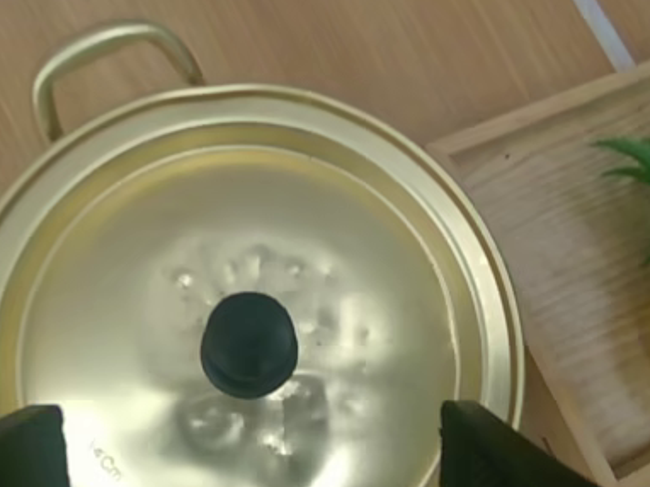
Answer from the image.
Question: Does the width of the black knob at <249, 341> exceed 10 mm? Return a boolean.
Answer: True

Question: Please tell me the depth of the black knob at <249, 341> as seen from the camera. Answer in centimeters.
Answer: Roughly 17.3 cm

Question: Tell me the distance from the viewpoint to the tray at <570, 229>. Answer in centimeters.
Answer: Roughly 29.3 cm

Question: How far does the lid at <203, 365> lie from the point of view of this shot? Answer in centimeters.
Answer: Roughly 18.3 cm

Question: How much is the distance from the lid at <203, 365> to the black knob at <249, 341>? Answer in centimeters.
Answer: Roughly 1.9 cm

